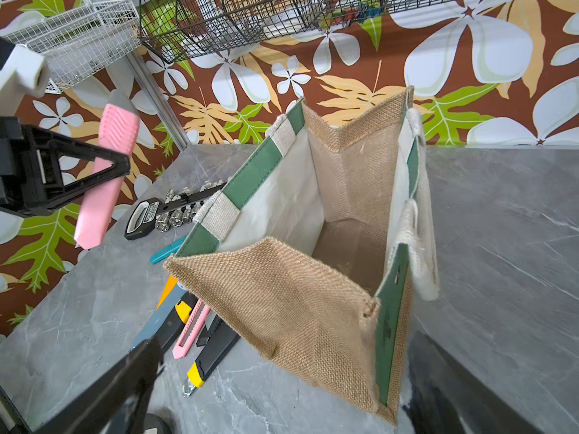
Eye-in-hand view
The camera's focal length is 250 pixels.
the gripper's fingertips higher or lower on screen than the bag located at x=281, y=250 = lower
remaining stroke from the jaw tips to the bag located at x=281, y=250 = 3.7 in
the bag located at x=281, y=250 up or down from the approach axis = down
